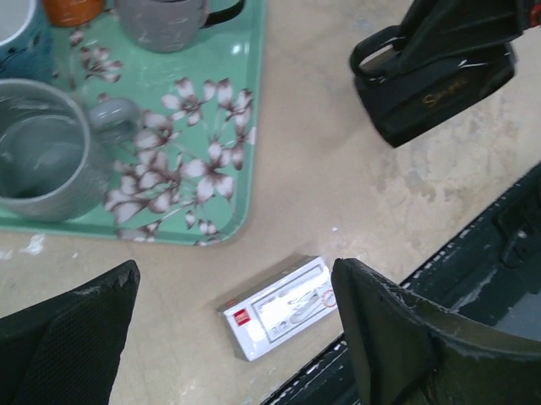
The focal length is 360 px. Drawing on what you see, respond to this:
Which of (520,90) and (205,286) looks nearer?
(205,286)

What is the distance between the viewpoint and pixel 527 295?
1.516 feet

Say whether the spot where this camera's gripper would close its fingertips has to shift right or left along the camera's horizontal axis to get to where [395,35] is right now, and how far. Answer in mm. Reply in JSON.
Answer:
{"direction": "right", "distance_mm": 104}

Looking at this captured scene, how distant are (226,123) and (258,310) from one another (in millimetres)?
192

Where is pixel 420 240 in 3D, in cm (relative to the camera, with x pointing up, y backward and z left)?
(-4.5, -43.6, -17.9)

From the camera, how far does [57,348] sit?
0.290 ft

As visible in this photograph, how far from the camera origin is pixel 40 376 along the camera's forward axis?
8.2cm

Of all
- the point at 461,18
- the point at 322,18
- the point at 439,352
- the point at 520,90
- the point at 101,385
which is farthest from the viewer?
the point at 520,90

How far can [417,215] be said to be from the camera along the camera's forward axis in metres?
0.44

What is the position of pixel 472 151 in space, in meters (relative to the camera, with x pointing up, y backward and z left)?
(0.067, -0.478, -0.264)

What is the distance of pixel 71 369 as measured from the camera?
95 mm

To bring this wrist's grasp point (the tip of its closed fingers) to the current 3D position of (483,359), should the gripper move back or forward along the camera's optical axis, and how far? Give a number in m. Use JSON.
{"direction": "back", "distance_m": 0.086}

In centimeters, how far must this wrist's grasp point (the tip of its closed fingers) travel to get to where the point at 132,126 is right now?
21.6

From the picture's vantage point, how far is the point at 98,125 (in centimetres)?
27.4

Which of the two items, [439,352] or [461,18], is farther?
[461,18]

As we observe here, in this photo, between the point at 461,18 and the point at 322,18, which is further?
the point at 322,18

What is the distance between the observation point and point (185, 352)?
342 mm

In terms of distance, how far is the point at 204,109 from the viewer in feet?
1.23

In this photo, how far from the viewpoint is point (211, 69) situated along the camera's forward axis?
38.4cm

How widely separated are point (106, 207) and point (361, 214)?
0.27m

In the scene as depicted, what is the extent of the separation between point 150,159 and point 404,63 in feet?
0.79

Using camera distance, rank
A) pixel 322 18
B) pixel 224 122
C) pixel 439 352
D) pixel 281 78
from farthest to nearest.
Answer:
pixel 322 18 → pixel 281 78 → pixel 224 122 → pixel 439 352

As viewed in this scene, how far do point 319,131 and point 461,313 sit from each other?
272 millimetres

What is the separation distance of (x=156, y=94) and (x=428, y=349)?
1.146 ft

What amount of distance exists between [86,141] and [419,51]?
25.0 cm

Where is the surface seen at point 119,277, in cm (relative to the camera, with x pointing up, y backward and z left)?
(-2.7, -12.8, 5.4)

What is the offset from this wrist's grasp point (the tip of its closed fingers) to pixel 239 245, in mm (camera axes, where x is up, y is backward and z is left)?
(-18, -224, 21)
